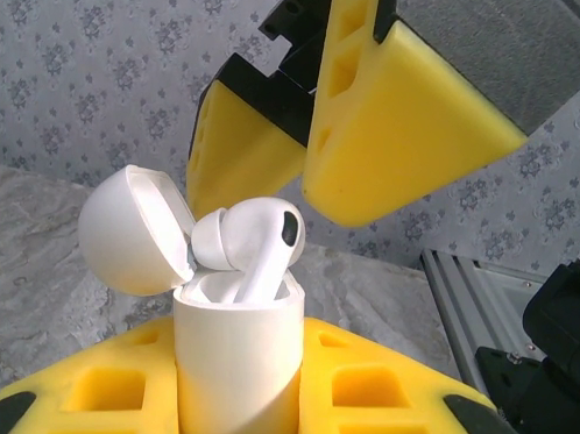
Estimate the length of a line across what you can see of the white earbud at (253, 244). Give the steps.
Physical span ≈ 1.6 cm
Opposite edges: (226, 269), (294, 207)
Apparent span = √((294 − 226)² + (269 − 207)²) = 92 px
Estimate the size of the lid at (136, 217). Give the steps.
Physical span ≈ 2.0 cm
Opposite edges: (136, 166), (136, 294)
Apparent span = 294 − 166 = 128 px
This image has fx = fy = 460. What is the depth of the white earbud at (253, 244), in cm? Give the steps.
Depth = focal length × physical span ÷ apparent span = 460 × 1.6 ÷ 92 = 8.0 cm
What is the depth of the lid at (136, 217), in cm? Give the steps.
Depth = focal length × physical span ÷ apparent span = 460 × 2.0 ÷ 128 = 7.2 cm
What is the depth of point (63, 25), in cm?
67.2
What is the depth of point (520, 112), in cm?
8.5
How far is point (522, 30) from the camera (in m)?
0.088
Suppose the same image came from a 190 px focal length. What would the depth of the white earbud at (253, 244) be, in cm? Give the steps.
Depth = focal length × physical span ÷ apparent span = 190 × 1.6 ÷ 92 = 3.3 cm
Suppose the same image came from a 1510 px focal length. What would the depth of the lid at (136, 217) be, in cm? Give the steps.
Depth = focal length × physical span ÷ apparent span = 1510 × 2.0 ÷ 128 = 23.6 cm
